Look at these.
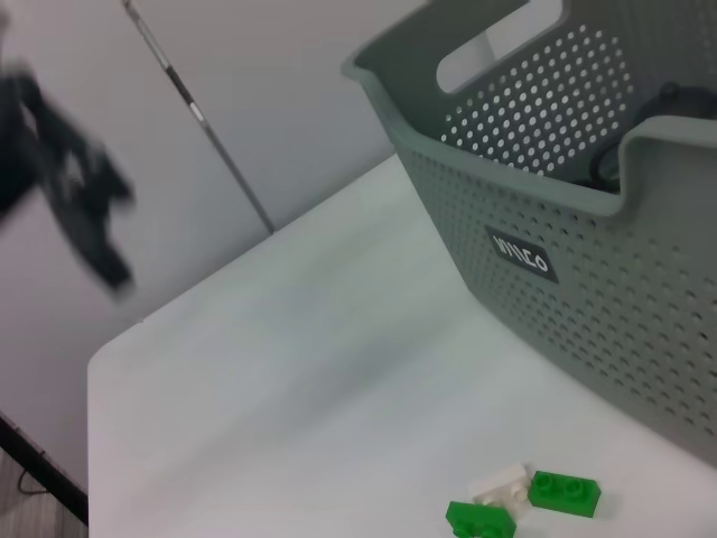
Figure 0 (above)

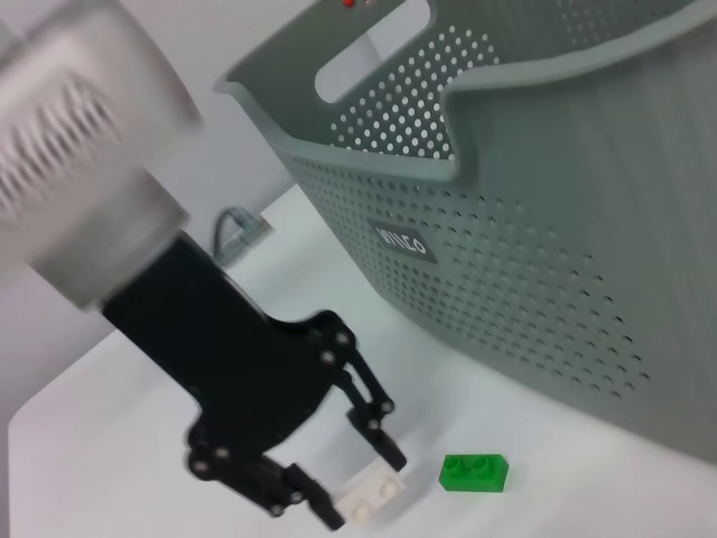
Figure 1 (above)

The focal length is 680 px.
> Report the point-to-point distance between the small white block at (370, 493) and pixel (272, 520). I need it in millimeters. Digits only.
92
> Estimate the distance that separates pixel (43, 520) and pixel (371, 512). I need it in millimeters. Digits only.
329
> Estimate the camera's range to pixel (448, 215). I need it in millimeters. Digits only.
279
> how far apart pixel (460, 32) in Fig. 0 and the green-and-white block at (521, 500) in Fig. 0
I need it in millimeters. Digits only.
304
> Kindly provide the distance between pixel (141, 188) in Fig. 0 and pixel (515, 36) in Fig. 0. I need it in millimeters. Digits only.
454
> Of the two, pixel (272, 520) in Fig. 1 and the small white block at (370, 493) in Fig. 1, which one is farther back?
pixel (272, 520) in Fig. 1
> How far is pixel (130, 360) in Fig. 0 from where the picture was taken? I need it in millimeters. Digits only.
698
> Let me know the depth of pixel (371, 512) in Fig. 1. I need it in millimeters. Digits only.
331
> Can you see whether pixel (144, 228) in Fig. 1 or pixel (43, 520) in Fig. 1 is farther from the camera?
pixel (43, 520) in Fig. 1
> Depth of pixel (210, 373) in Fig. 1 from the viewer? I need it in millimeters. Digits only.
270
